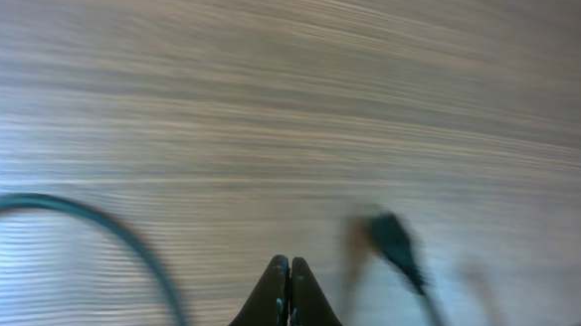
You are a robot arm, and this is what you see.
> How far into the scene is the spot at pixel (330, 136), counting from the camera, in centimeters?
around 20 cm
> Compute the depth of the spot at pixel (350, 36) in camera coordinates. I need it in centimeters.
around 22 cm
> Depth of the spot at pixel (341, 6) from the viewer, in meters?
around 0.23 m
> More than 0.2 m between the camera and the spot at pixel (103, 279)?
nope
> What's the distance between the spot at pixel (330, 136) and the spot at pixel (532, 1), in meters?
around 0.29 m
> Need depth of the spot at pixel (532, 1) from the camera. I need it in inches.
around 12 in
